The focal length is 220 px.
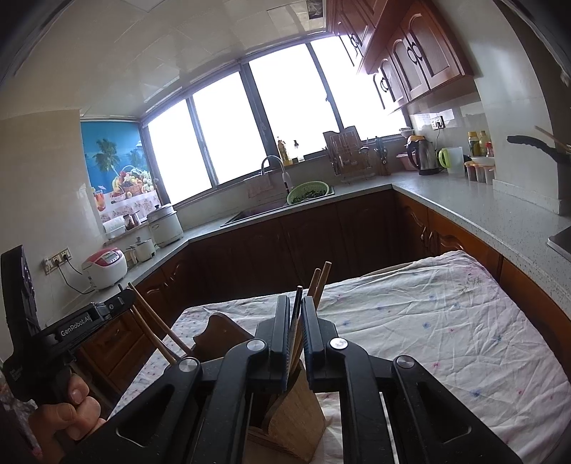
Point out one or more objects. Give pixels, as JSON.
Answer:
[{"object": "dark thin chopstick", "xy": [297, 303]}]

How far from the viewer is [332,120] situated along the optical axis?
67.19 inches

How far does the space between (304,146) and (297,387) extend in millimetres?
1942

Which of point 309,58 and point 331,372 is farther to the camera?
point 309,58

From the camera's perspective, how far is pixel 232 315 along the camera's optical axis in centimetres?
50.3

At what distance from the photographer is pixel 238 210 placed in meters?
1.941

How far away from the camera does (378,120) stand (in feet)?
5.323

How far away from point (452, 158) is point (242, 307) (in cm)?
119.1

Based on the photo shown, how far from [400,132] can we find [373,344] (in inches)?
72.77

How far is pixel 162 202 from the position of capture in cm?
215.1

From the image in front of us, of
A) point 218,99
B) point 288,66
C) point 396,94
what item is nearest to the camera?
point 396,94

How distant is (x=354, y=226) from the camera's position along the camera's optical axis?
1.268 metres

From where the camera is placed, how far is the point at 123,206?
159.6 centimetres

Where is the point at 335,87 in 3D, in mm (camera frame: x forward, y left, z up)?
(1588, -410, 1425)

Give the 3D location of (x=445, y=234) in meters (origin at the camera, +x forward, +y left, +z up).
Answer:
(0.622, -0.537, 0.036)

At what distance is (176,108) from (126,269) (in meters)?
1.807

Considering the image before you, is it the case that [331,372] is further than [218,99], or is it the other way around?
[218,99]

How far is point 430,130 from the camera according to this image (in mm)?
1268
